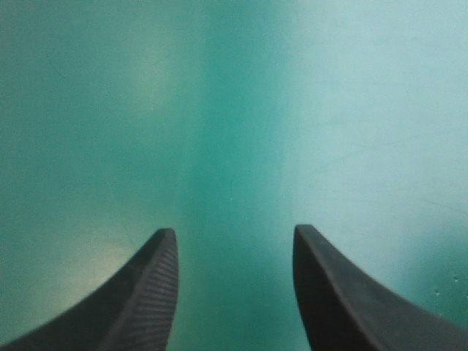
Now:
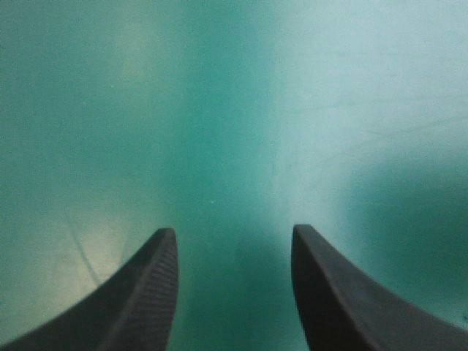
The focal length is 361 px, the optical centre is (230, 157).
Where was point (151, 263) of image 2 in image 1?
on the gripper
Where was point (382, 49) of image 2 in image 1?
[368, 79]
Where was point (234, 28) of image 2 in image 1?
[247, 60]
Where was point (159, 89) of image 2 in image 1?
[185, 108]
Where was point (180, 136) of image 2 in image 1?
[201, 146]
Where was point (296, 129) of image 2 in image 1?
[297, 142]
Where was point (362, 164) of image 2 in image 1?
[351, 172]
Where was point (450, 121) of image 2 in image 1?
[424, 138]
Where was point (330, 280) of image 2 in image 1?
on the gripper
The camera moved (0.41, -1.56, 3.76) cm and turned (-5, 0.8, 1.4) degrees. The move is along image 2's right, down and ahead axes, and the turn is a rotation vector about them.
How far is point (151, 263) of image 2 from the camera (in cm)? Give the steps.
Same point in image 1: it moves with the camera, so can't triangulate
Estimated depth: about 9.2 cm
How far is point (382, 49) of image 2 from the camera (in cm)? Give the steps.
Same point in image 1: (368, 79)
Lens distortion: small
Corrected for the turn = (368, 79) rotated by (5, -0.8, -1.4) degrees = (363, 42)
Shift in x = 363 - 382 = -19 px
Pixels from centre = 363 - 230 = 133 px
Depth = (focal length * move right - pixels from centre * move ahead) / shift = (361 * 0.41 - 133 * 3.76) / (-19) = (148.01 - 500.08) / (-19) = -352.07 / (-19) = 18.5 cm
